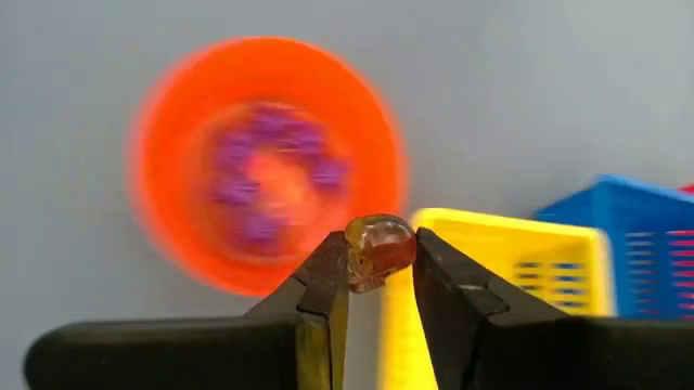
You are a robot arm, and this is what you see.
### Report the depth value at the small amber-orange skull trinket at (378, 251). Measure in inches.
About 3.8 in

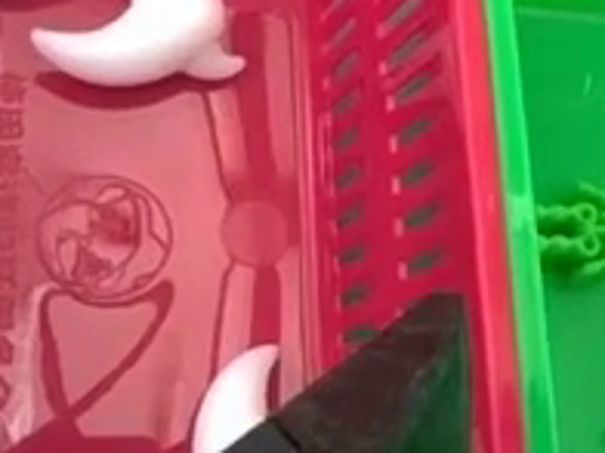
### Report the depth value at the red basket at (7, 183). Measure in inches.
About 7.1 in

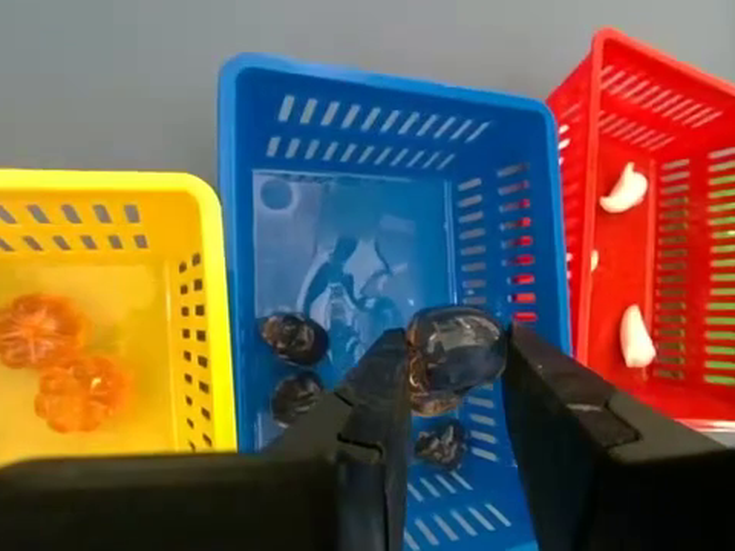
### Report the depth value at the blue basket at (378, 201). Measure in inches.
About 8.1 in

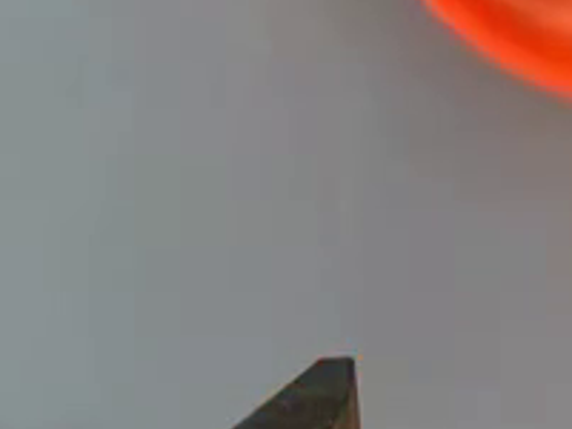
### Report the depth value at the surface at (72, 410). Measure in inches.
About 9.8 in

